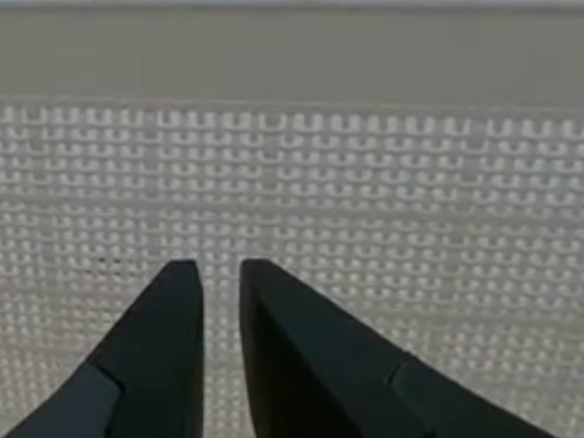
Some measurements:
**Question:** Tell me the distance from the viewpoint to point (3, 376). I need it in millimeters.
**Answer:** 209 millimeters

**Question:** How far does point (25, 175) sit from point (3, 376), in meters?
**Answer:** 0.065 meters

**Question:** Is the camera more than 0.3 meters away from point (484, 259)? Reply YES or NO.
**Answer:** NO

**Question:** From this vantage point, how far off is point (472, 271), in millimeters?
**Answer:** 190 millimeters

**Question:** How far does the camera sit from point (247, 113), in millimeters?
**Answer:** 169 millimeters

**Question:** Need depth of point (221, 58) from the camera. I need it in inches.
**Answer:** 6.4 inches

